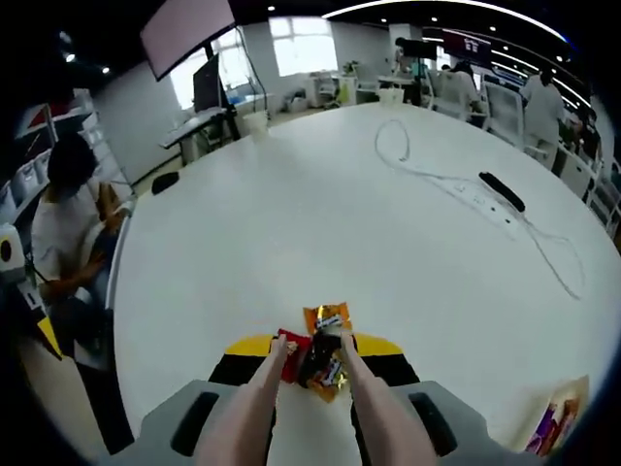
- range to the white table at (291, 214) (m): 0.286
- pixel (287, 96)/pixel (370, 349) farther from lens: pixel (287, 96)
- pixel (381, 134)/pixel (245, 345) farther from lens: pixel (381, 134)
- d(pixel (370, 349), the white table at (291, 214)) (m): 0.229
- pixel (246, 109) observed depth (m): 1.784
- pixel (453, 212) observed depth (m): 0.245
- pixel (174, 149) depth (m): 3.242
